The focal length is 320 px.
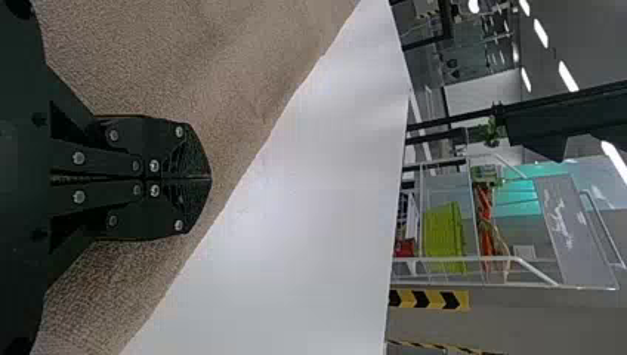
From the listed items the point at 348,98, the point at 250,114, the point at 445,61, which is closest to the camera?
the point at 250,114

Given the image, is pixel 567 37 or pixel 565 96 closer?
pixel 565 96

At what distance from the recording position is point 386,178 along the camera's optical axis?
692 mm

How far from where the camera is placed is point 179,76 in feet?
0.816

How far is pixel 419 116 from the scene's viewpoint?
21.356 ft

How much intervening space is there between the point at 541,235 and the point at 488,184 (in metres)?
0.707

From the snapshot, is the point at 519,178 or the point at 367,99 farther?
the point at 519,178

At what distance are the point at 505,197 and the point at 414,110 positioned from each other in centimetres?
399.3

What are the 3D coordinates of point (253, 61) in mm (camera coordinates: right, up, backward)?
(-66, 117, -325)

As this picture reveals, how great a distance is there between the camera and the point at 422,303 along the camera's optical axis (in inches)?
85.91

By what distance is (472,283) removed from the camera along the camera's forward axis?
1.669 meters

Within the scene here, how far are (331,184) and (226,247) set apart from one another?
222 mm

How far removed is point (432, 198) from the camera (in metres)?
2.191

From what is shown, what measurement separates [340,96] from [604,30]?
6611 mm

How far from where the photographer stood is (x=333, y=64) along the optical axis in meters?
0.542

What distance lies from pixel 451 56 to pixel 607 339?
11.446 m

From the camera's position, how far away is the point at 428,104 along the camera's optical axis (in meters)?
8.235

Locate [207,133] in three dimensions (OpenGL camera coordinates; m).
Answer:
(-0.090, 0.034, -0.262)

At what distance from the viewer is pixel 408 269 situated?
6.818 ft

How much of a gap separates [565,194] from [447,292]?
91.2 cm

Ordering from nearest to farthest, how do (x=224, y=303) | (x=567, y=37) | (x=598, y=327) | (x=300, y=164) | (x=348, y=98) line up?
(x=224, y=303)
(x=300, y=164)
(x=348, y=98)
(x=598, y=327)
(x=567, y=37)

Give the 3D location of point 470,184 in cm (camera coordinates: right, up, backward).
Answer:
(88.9, -4.7, -186.4)

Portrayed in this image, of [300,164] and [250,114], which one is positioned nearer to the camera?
[250,114]
